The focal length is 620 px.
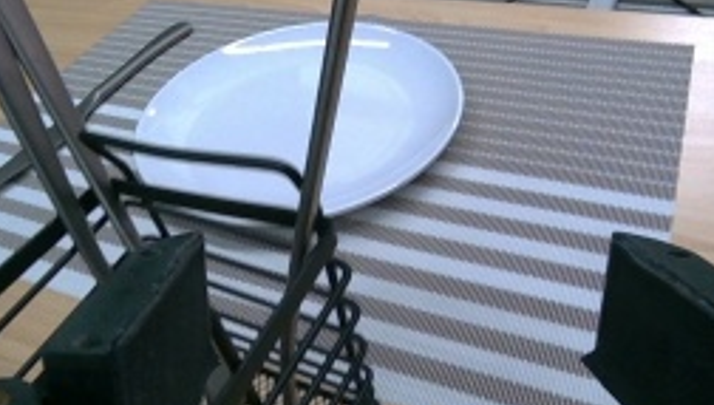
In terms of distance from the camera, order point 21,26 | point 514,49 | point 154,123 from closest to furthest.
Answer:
point 21,26, point 154,123, point 514,49

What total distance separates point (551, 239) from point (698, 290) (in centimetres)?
22.7

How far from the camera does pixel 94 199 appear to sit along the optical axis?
0.177 meters

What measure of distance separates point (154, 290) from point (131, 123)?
1.228ft

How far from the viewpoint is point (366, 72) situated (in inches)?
16.53

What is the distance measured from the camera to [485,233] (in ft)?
1.007

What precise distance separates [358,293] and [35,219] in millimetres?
206

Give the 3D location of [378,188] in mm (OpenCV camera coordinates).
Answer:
(11, -7, 316)

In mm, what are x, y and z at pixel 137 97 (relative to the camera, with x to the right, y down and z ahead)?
(-158, -75, 447)

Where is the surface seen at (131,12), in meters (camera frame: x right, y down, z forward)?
(-0.201, -0.169, 0.554)

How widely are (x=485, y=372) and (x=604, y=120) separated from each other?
7.17 inches

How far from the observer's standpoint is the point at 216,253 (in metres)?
0.322

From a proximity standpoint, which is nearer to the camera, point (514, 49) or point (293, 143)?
point (293, 143)

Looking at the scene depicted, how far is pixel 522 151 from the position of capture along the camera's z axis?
34.8 centimetres

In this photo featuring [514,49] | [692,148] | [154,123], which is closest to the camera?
[692,148]

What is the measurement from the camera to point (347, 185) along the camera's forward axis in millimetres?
342

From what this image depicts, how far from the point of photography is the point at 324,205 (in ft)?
1.020

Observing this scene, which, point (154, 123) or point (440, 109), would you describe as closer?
point (440, 109)

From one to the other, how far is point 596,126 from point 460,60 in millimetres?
108

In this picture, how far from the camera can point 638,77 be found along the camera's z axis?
1.260 feet

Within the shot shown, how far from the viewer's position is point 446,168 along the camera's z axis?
1.134 feet

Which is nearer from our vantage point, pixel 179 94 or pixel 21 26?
pixel 21 26

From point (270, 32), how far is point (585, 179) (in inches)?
9.77
